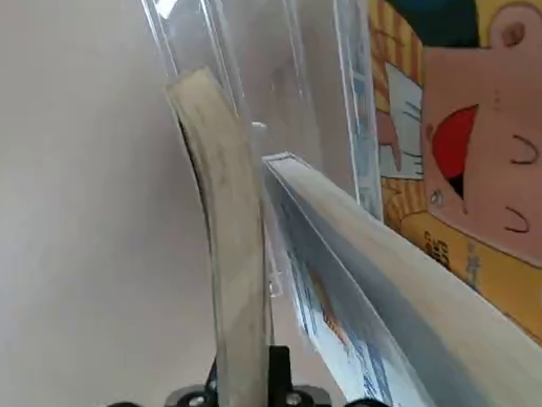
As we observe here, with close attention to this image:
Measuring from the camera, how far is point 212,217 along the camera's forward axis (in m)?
0.109

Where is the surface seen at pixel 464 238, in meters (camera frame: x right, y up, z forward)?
(0.068, -0.012, 0.141)

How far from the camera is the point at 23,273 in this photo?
0.416 metres

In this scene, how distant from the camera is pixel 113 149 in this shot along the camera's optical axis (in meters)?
0.366

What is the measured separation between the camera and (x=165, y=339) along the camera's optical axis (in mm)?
478

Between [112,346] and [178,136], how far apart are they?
27.4 cm

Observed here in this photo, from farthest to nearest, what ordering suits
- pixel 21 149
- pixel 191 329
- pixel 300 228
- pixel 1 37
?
1. pixel 191 329
2. pixel 21 149
3. pixel 1 37
4. pixel 300 228

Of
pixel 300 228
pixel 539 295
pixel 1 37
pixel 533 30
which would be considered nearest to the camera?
pixel 533 30

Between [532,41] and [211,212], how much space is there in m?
0.087

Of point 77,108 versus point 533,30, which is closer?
point 533,30

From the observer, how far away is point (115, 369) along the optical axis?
49.3cm

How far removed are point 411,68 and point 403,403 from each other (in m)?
0.133

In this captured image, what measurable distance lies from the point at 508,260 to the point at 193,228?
1.073 feet

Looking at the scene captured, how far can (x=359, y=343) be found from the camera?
0.201 meters

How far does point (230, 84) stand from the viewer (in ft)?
1.142

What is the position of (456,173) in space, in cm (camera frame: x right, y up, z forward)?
(6.3, 1.0, 13.6)

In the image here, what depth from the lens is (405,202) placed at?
6.91 inches

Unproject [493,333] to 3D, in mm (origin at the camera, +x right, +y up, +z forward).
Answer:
(69, -40, 123)

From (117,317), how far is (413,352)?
1.307ft

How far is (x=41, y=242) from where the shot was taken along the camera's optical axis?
1.318 feet

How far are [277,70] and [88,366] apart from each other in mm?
408

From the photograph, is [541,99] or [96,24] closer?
[541,99]

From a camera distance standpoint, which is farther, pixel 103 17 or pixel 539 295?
pixel 103 17
